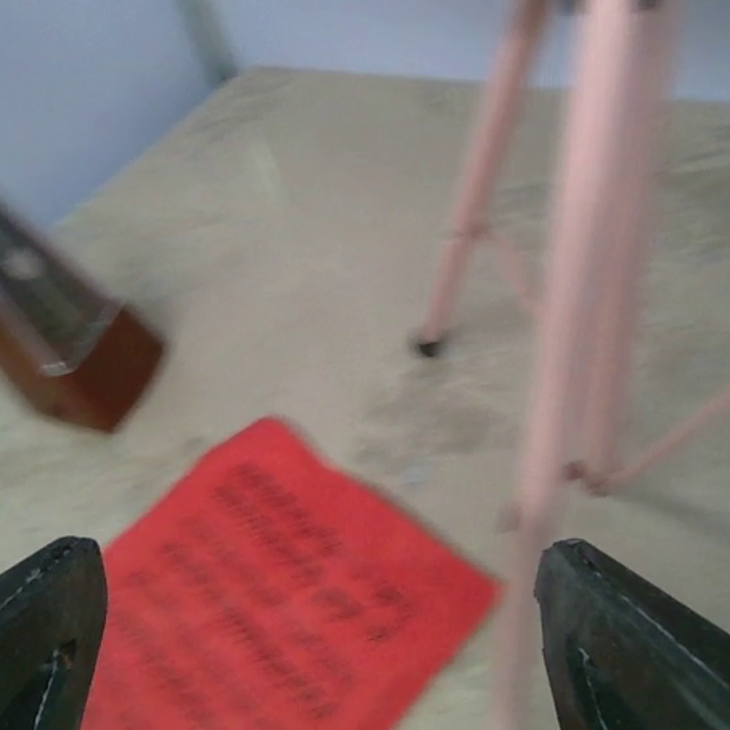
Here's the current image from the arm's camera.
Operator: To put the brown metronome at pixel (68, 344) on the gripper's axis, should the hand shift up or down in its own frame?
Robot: Down
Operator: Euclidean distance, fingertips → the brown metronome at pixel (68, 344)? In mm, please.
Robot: 391mm
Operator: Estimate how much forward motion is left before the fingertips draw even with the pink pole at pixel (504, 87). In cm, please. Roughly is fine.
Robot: 16cm
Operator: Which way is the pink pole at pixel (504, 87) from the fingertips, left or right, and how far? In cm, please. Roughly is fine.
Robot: Right: 6cm
